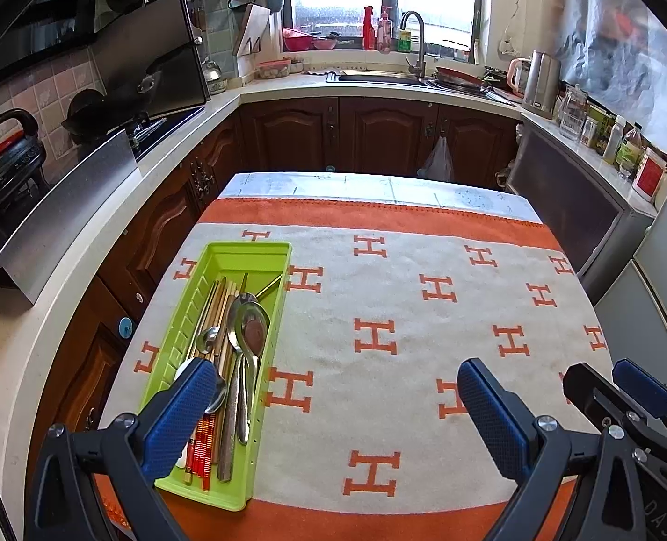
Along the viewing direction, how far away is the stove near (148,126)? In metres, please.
0.613

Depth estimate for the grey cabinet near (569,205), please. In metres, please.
0.665

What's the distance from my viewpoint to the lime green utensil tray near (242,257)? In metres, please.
0.369

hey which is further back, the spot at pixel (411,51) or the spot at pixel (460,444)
spot at pixel (411,51)

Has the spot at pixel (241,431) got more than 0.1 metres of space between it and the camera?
Yes

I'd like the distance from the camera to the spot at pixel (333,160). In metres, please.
1.052

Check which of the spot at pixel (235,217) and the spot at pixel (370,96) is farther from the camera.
spot at pixel (370,96)

